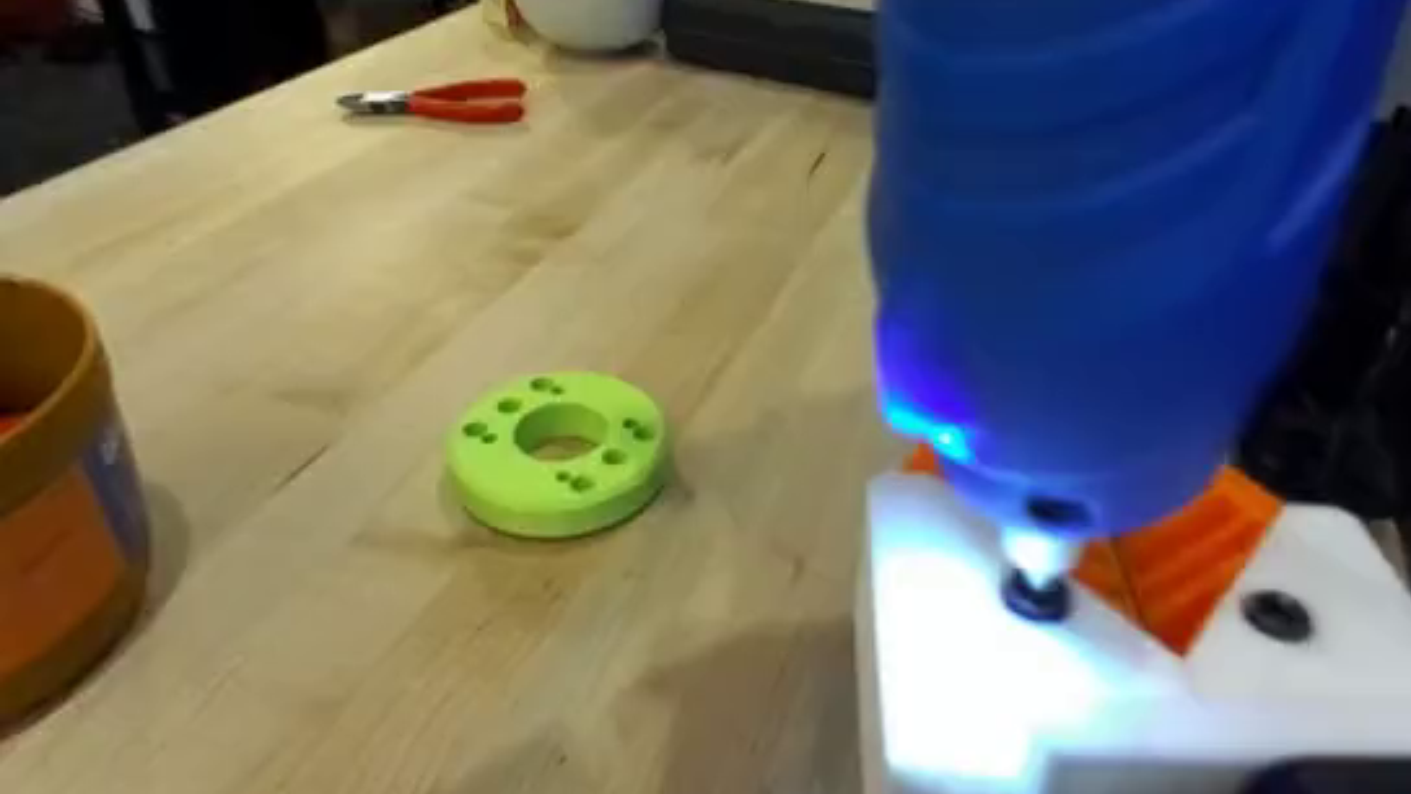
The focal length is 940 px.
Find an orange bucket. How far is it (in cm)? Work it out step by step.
Location: (53, 530)
Edge pixels: (75, 299), (75, 686)
Apparent span = 686 - 299 = 387 px
Actual span ≈ 12.5 cm
Distance = focal length × actual span / apparent span = 940 × 12.5 / 387 = 30.4 cm
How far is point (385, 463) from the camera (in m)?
0.400
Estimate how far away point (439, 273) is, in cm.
52.5
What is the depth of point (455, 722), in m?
0.306
